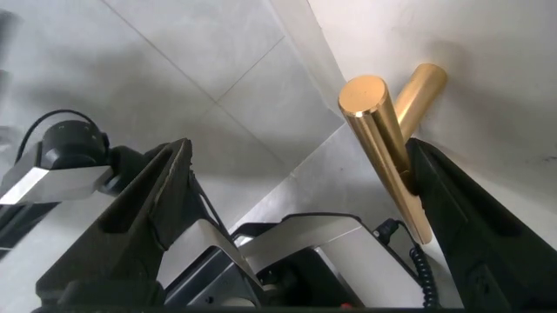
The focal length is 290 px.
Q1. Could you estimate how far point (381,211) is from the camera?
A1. 83.3 centimeters from the camera.

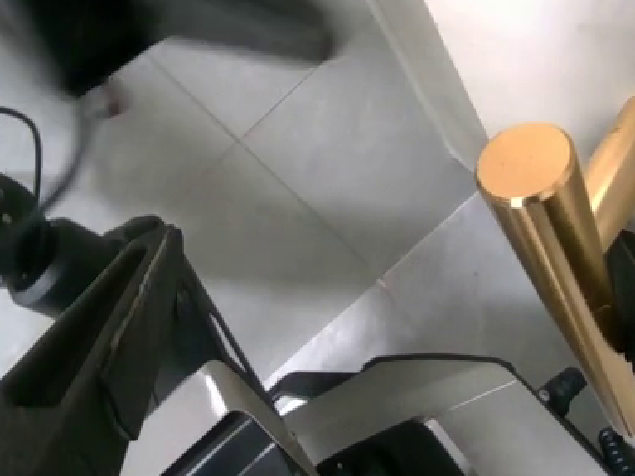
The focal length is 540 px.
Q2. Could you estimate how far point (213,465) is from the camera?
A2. 38.2 centimeters from the camera.

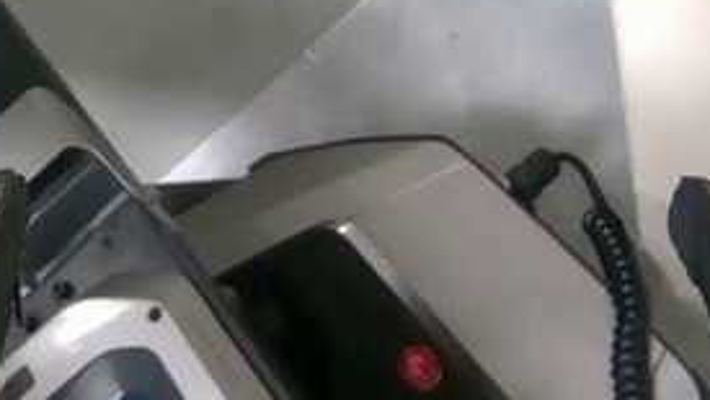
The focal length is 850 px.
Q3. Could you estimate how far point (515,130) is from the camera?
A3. 85.9 centimeters from the camera.

